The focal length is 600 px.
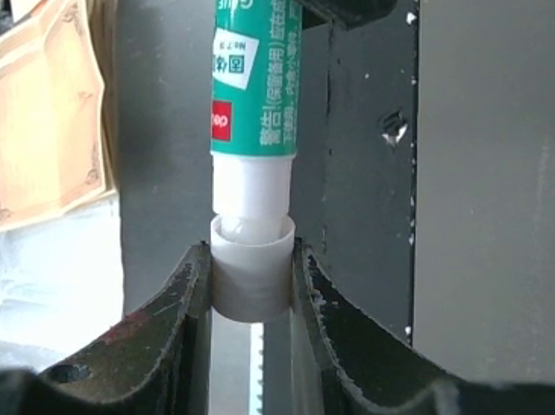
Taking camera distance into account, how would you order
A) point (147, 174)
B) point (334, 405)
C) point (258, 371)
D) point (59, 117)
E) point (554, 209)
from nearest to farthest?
point (334, 405)
point (554, 209)
point (258, 371)
point (147, 174)
point (59, 117)

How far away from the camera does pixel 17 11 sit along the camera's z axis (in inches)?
25.17

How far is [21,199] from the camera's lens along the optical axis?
2.059ft

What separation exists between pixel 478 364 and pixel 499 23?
0.19 metres

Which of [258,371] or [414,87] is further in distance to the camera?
[258,371]

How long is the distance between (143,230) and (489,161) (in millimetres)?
313

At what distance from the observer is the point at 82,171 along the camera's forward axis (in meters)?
0.53

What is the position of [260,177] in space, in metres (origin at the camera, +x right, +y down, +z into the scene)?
(-0.004, -0.006, 0.128)

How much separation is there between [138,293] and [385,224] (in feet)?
0.86

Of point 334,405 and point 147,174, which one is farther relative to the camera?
point 147,174

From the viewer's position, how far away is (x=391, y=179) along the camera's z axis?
361 millimetres

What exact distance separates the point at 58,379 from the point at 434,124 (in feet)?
0.99

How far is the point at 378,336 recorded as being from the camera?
0.10 metres

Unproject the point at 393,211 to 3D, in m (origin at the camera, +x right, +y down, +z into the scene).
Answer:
(0.070, 0.002, 0.361)

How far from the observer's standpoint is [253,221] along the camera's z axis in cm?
13.1

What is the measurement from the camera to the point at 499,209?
319mm

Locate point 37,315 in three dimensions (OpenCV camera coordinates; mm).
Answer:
(-259, 116, 641)

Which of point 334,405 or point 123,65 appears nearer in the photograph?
point 334,405

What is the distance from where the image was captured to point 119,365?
0.266 feet

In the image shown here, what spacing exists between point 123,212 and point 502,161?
0.35 metres

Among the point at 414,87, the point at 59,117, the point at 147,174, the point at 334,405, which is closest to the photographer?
the point at 334,405

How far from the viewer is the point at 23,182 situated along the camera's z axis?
62.5 centimetres
